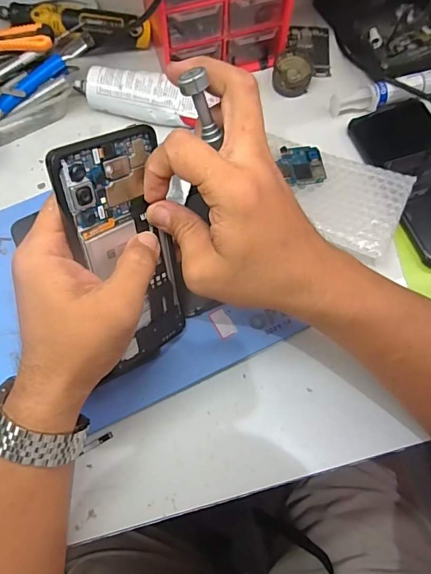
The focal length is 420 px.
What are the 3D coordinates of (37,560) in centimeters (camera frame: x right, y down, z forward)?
(-11.2, 17.1, 25.1)

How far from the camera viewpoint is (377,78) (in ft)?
1.433

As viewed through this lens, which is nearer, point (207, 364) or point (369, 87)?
point (207, 364)

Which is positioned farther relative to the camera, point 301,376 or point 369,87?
point 369,87

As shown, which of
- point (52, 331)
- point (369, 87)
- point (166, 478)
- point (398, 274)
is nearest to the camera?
point (52, 331)

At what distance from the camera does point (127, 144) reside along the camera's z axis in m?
0.258

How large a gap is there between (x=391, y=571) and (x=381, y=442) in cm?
20.8

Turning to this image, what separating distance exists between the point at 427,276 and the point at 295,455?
19.5cm

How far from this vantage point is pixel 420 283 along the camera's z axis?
15.01 inches

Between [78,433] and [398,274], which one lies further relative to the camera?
[398,274]

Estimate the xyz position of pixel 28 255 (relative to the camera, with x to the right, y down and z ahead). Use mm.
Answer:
(-104, -17, 229)

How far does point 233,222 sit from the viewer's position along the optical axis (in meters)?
0.238

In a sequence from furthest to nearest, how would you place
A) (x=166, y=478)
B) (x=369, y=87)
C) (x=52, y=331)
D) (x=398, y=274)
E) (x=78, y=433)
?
(x=369, y=87) → (x=398, y=274) → (x=166, y=478) → (x=78, y=433) → (x=52, y=331)

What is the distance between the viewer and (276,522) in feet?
1.762

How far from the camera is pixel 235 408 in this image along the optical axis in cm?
33.5

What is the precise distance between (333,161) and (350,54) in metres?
0.141

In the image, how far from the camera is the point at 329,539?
0.457 meters

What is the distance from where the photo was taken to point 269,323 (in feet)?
1.156

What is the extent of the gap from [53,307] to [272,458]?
0.205 meters

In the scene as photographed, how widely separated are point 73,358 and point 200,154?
0.136 metres

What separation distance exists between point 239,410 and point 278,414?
0.102ft

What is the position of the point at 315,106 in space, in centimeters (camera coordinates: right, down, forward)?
(10.1, -18.2, 44.3)

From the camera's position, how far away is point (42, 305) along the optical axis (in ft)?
0.757
